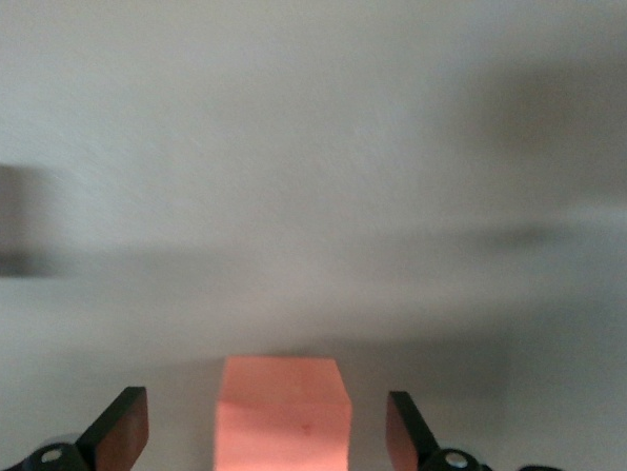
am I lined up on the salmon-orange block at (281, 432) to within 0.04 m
Yep
